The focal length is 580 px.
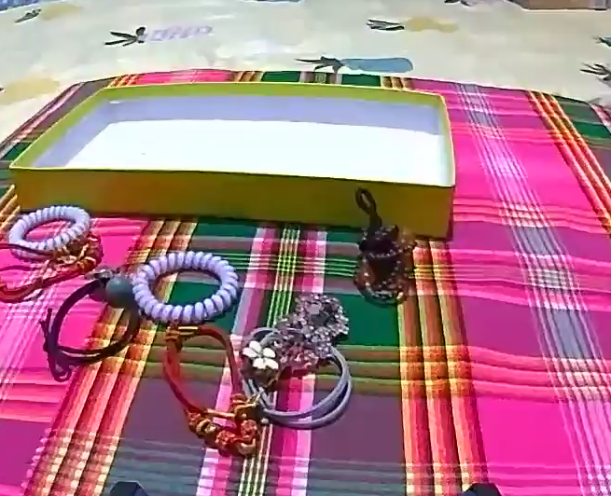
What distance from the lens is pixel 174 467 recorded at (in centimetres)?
19.8

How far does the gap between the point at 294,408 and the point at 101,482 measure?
0.269ft

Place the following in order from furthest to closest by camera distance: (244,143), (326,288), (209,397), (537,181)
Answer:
(244,143) > (537,181) > (326,288) > (209,397)

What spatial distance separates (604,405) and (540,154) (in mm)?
246

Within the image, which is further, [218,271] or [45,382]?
[218,271]

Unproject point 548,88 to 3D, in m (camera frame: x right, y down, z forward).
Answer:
(0.357, -0.249, 0.780)

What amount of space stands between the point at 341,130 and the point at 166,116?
0.145 metres

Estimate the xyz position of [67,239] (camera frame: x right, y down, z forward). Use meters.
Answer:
(-0.136, -0.009, 0.311)

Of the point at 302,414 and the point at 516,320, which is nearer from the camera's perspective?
the point at 302,414

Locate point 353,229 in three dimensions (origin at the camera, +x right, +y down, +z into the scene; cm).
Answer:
(2.7, -1.1, 32.6)

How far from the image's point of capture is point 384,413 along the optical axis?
221mm

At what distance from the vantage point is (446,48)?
36.07 inches

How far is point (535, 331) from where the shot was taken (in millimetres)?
259

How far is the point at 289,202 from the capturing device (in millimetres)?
321

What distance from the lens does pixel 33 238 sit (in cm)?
32.9

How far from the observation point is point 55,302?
0.910 ft

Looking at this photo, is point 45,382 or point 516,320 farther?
point 516,320

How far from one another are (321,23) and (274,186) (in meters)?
0.840

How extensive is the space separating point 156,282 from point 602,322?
0.755 ft

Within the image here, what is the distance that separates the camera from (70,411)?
0.219 metres

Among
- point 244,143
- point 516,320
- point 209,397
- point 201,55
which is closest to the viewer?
point 209,397

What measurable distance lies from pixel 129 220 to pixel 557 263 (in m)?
0.251

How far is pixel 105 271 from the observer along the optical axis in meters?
0.281
